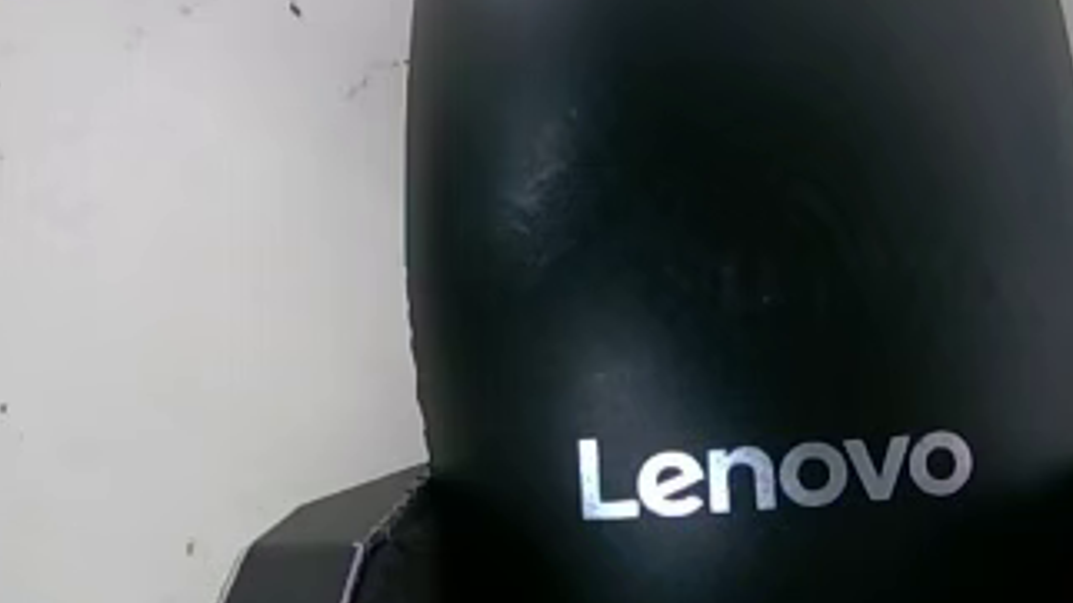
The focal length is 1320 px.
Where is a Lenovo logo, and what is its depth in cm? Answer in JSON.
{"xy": [678, 484], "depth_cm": 8.7}
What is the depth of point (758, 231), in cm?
9.0
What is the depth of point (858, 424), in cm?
8.7
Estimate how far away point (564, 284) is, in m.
0.092
